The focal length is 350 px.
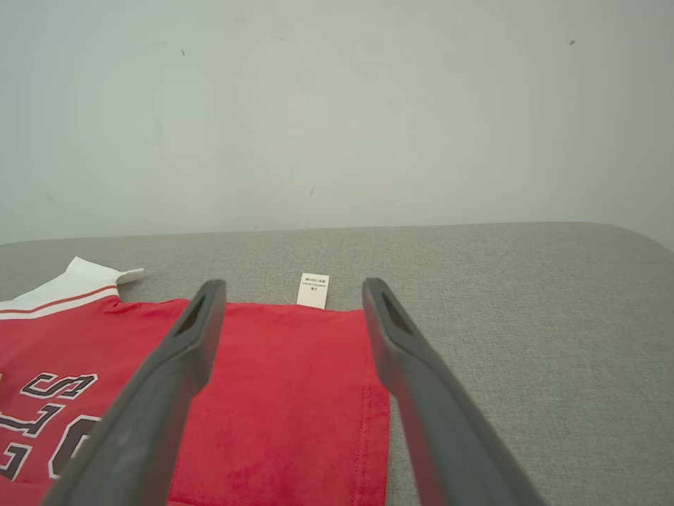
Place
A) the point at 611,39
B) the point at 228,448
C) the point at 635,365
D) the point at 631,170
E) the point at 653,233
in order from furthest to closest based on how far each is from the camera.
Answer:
the point at 653,233 → the point at 631,170 → the point at 611,39 → the point at 635,365 → the point at 228,448

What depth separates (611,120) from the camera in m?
0.52

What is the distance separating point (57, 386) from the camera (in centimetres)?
24.5

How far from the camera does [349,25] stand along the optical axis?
0.48 metres

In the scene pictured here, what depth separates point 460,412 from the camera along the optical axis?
0.07 m

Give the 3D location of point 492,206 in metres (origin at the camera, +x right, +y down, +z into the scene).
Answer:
(0.261, -0.078, 0.605)

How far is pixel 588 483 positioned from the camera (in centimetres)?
19.4

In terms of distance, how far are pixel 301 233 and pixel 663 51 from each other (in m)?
0.55

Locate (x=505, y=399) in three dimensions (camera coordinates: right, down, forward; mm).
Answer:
(110, 96, 235)

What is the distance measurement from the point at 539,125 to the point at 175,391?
614 mm

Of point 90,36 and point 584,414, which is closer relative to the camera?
point 584,414

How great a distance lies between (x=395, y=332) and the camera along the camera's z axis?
0.292ft

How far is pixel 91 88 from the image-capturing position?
0.55m

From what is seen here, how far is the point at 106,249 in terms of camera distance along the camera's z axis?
1.486 feet

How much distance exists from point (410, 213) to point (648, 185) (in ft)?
1.20

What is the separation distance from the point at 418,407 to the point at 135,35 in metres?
0.66

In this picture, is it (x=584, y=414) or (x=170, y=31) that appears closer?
(x=584, y=414)

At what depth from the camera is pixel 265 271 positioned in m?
0.37

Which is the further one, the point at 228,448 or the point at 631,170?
the point at 631,170

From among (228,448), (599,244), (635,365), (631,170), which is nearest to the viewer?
(228,448)

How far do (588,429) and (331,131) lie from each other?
1.591 ft

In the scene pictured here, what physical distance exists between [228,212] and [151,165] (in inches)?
6.52

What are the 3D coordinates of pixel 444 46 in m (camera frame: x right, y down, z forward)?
(0.151, -0.290, 0.490)
